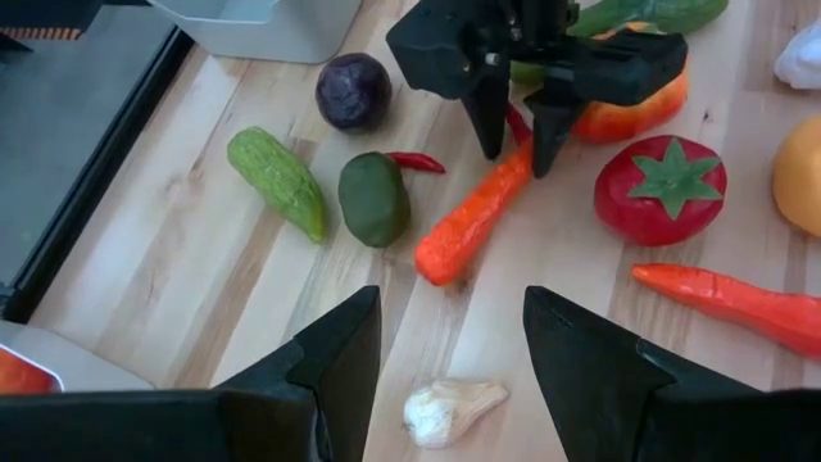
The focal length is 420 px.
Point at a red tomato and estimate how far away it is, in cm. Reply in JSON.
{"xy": [660, 212], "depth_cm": 22.8}
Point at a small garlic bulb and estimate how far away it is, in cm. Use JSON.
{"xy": [445, 404], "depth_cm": 24.2}
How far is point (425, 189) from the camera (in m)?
0.334
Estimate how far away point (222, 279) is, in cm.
35.7
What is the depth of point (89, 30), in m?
2.160
